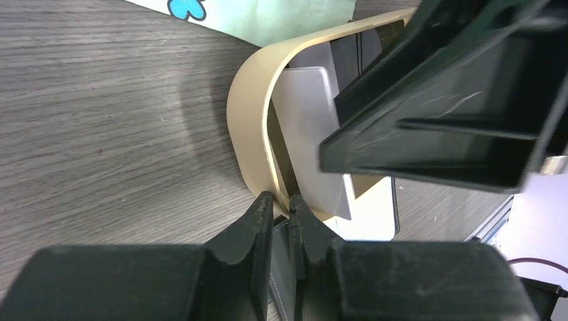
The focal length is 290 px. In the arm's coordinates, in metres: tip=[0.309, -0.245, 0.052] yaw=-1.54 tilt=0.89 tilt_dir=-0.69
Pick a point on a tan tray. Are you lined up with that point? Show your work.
Tan tray: pixel (265, 63)
Going straight down, the gripper lands at: (241, 180)
Offset right in the image ≈ -0.007 m, ignoring height (the point only appears right of the landing spot because of the viewpoint)
Offset up in the image ≈ 0.065 m
Image right, in the arm's axes = (cos(yaw), sin(yaw)) = (cos(-1.54), sin(-1.54)) = (0.031, -1.000)
Image up, in the arm's axes = (-sin(yaw), cos(yaw)) = (1.000, 0.031)
Move = offset right × image right + offset up × image up = -0.007 × (0.031, -1.000) + 0.065 × (1.000, 0.031) = (0.065, 0.009) m
Target = tip + move = (0.309, -0.245) + (0.065, 0.009) = (0.374, -0.236) m
Length of the move = √(0.065² + 0.009²) = 0.066 m
Lined up (within 0.02 m)? 0.066 ≥ 0.02, so no
